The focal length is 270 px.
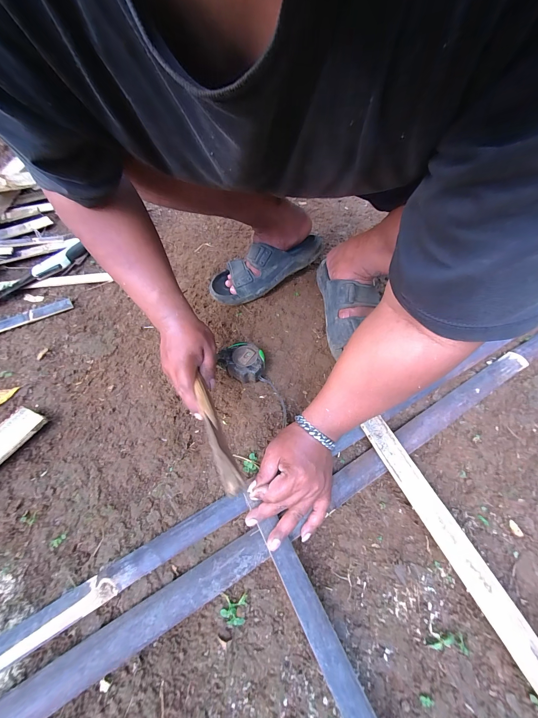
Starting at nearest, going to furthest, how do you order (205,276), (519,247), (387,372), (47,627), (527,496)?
(519,247) < (387,372) < (47,627) < (527,496) < (205,276)

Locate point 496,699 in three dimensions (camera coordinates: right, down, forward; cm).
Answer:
(23.2, 34.6, 27.3)

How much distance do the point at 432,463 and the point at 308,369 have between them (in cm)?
24.2

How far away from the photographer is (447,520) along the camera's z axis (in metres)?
0.341

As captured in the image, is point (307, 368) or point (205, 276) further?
point (205, 276)

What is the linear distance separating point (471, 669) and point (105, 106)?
2.024 ft

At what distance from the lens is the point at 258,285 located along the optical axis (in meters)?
0.574

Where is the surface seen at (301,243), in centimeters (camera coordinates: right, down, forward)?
(7.2, -25.3, 58.9)

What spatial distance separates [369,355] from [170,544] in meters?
0.333

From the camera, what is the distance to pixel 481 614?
0.998ft

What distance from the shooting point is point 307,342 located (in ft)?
1.757

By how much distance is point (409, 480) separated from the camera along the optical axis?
0.368 metres

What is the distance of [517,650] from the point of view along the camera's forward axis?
0.279 meters

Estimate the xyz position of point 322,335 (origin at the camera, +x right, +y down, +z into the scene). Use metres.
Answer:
(0.109, -0.047, 0.539)

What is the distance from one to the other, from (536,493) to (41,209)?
3.886 feet

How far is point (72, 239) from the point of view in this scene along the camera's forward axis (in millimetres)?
701

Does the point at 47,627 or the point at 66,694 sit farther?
the point at 47,627

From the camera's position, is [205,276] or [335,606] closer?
[335,606]

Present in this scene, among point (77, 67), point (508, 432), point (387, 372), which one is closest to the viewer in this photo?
point (77, 67)

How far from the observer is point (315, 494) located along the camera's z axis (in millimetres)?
332

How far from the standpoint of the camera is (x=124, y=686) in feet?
0.917

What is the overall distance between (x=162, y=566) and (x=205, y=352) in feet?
0.901

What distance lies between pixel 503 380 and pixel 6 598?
2.584ft
